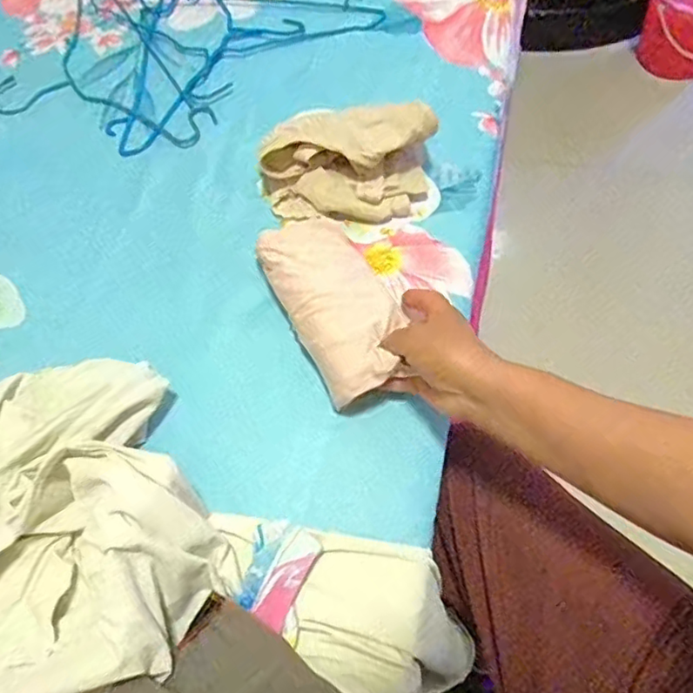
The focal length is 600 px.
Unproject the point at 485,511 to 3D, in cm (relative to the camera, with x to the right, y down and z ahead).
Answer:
(11.6, 13.8, 49.9)

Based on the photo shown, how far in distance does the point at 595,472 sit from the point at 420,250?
0.917 feet

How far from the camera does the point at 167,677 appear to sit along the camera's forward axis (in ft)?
1.234

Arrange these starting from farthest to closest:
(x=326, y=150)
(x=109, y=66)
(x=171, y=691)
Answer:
1. (x=109, y=66)
2. (x=326, y=150)
3. (x=171, y=691)

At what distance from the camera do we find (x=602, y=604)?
44.1cm

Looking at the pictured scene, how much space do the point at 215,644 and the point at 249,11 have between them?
2.432 feet

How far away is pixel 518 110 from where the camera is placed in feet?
5.150

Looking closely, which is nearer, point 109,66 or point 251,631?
point 251,631

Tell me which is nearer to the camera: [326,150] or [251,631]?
[251,631]

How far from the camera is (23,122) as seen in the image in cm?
69.9

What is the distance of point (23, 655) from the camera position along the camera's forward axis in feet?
1.316

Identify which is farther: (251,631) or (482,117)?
(482,117)

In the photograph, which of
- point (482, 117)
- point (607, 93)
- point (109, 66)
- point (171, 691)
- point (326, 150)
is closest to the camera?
point (171, 691)

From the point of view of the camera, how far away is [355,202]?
58.5 centimetres

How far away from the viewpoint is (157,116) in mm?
682

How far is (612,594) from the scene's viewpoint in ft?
1.446

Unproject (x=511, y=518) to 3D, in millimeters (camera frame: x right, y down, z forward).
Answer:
(136, 141, 490)

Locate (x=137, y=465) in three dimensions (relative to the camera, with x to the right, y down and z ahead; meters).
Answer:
(-0.139, 0.079, 0.397)

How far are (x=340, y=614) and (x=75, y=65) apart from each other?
709 millimetres

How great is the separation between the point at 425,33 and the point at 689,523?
63.3 centimetres

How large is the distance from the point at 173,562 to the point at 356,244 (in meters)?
0.331

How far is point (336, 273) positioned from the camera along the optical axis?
0.517 m

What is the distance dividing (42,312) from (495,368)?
431 mm
